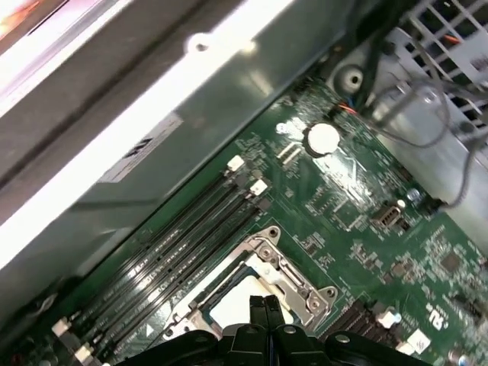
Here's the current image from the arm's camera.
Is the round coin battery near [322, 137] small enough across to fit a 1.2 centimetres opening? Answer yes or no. No
